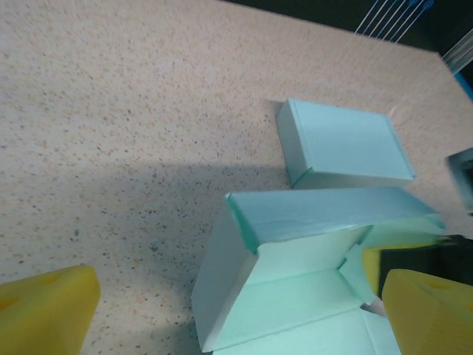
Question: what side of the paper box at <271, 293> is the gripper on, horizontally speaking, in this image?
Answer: left

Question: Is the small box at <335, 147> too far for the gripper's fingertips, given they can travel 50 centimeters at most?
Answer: no

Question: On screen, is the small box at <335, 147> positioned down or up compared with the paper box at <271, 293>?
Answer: up

